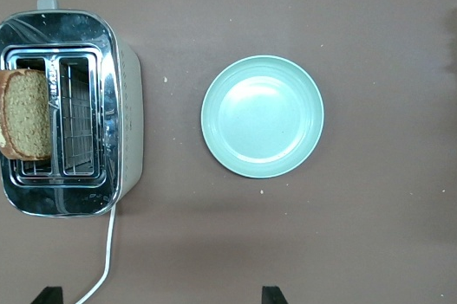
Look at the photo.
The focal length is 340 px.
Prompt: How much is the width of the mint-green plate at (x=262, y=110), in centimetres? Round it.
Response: 20 cm, roughly.

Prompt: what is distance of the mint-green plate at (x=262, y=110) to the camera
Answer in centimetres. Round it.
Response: Looks like 56 cm.

